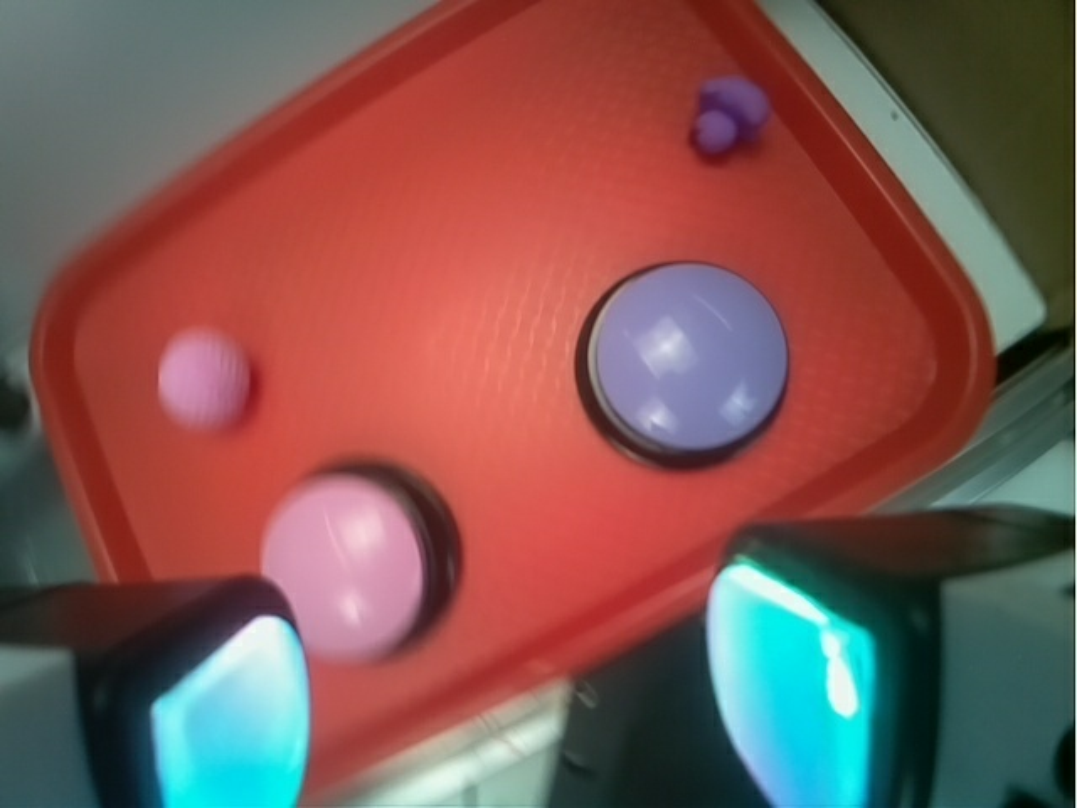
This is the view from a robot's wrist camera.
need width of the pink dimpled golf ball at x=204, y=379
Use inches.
The span of the pink dimpled golf ball at x=204, y=379 from edge to edge is 1.6 inches.
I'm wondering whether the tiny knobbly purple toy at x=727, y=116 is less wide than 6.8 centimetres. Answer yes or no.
yes
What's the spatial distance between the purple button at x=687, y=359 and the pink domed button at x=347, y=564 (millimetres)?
The straight-line distance between the purple button at x=687, y=359 and the pink domed button at x=347, y=564 is 156 millimetres.
